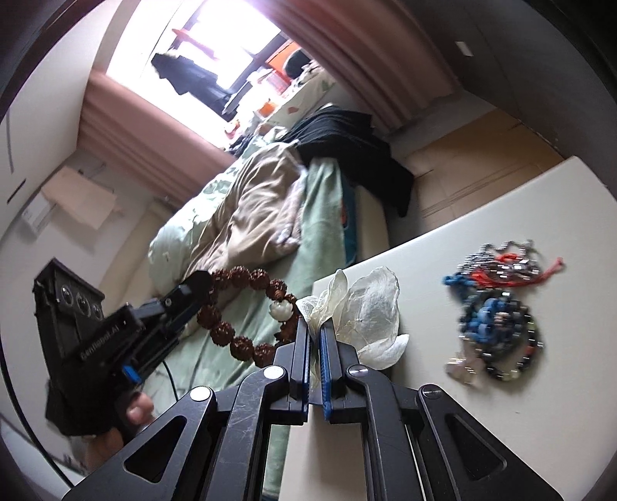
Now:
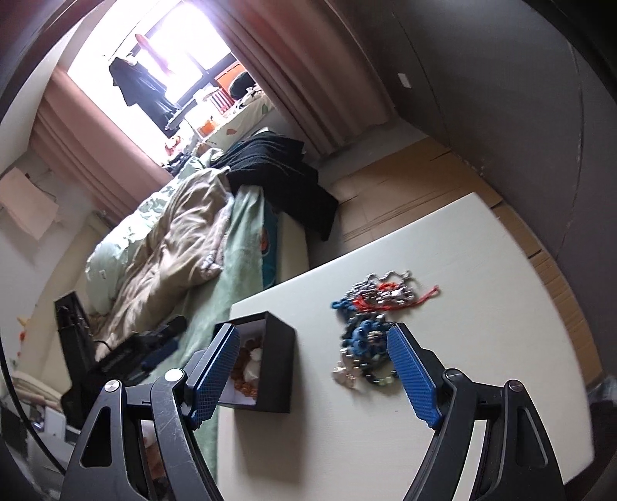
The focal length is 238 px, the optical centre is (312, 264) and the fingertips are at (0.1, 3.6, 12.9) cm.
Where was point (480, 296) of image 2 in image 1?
[602, 272]
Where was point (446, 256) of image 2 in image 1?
[556, 227]
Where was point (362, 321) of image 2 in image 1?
[487, 299]
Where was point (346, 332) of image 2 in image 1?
[465, 313]
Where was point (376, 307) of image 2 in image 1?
[500, 283]
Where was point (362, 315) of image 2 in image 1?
[486, 293]
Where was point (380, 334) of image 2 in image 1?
[508, 316]
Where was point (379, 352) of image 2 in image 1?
[504, 339]
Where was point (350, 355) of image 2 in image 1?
[472, 342]
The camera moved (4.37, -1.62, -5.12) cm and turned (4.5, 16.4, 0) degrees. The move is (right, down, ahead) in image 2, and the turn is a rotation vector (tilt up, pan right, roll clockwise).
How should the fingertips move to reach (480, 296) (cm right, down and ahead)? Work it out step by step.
Same point in image 1: (602, 272)
Lens distortion: too large to triangulate
Estimated depth ≈ 19.4 cm
Right of the camera ≈ 16.9 cm
Down from the camera ≈ 3.1 cm
From the fingertips = (right, down, depth) - fingertips = (16.9, 3.1, 19.4) - (0.1, 3.6, 12.9) = (16.8, -0.5, 6.5) cm
If I closed now, would that point be between the fingertips? no
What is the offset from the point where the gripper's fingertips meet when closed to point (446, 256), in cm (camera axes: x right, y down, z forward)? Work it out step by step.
Same point in image 1: (556, 227)
Lens distortion: too large to triangulate
Estimated depth ≈ 24.1 cm
Right of the camera ≈ 15.3 cm
Down from the camera ≈ -1.0 cm
From the fingertips = (right, down, depth) - fingertips = (15.3, -1.0, 24.1) - (0.1, 3.6, 12.9) = (15.2, -4.6, 11.2) cm
If I closed now, would that point be between the fingertips? no
